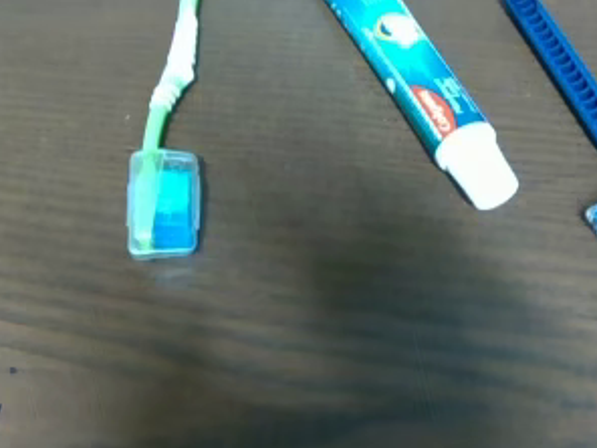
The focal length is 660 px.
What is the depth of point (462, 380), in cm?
19.4
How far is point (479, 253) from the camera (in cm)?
21.6
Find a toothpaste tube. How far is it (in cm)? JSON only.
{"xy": [452, 128], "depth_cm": 22.1}
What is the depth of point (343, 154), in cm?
24.0
